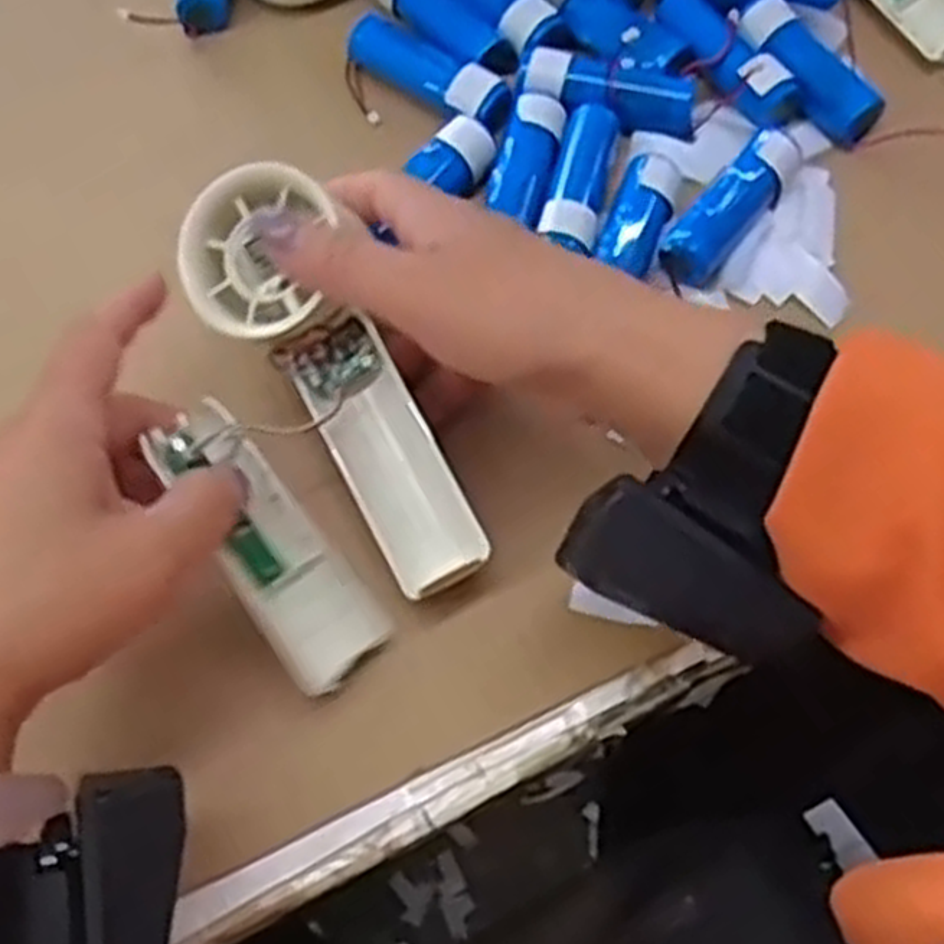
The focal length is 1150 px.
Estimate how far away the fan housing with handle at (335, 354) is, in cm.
38.0
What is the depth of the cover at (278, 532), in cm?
36.7
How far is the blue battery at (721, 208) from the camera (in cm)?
44.4
